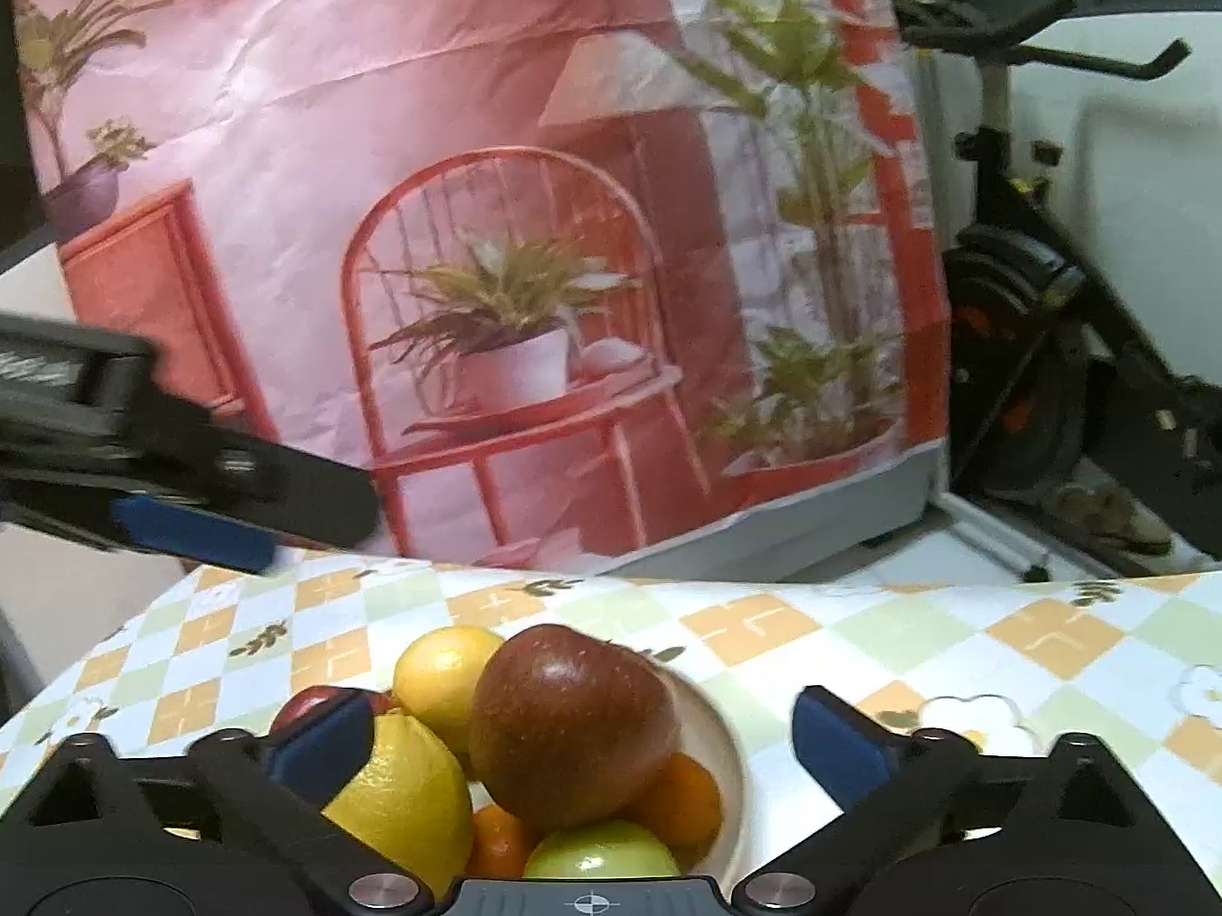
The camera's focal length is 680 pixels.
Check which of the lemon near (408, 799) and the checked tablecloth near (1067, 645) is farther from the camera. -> the checked tablecloth
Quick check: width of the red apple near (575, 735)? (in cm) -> 6.0 cm
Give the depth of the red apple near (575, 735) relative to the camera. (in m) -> 0.174 m
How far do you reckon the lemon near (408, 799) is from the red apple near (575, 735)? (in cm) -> 5.3 cm
